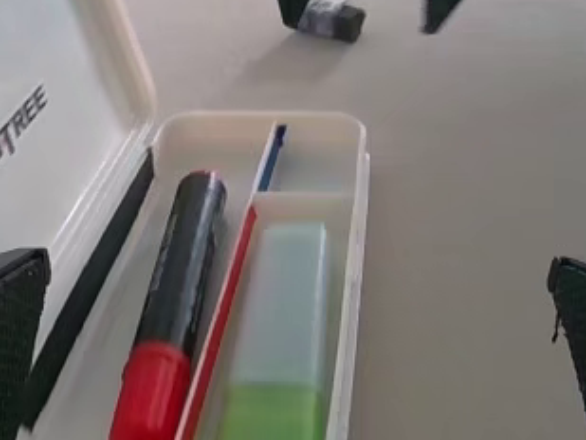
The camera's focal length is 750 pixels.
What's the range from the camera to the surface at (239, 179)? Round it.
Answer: Roughly 28 cm from the viewpoint.
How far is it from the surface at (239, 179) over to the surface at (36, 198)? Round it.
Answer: The distance is about 8 cm.
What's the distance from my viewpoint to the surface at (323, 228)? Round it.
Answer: Estimated at 24 cm.
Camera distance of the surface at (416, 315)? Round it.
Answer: 22 cm.
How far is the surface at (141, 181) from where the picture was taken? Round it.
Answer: The depth is 28 cm.
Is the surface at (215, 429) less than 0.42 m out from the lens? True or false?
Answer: true
